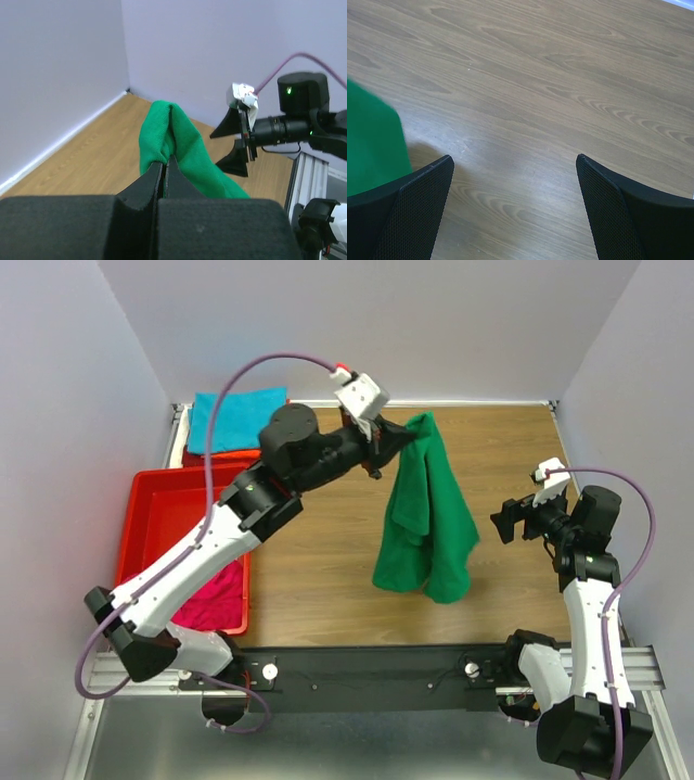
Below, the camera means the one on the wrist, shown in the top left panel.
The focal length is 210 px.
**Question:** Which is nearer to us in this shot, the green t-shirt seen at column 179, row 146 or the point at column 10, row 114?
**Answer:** The green t-shirt seen at column 179, row 146

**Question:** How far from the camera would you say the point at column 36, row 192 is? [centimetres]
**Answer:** Roughly 59.3 centimetres

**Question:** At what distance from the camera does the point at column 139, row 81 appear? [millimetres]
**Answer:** Roughly 924 millimetres

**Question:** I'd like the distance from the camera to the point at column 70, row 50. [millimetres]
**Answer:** Roughly 629 millimetres

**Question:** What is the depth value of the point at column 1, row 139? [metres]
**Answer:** Roughly 0.556 metres

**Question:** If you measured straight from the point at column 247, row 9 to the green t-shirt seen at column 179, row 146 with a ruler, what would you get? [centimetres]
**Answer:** Roughly 56.9 centimetres

